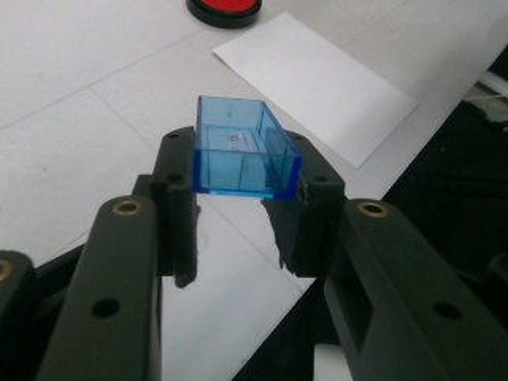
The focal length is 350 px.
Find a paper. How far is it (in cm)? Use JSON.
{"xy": [340, 99], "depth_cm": 28.0}
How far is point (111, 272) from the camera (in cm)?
6.0
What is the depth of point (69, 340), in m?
0.048
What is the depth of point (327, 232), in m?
0.088
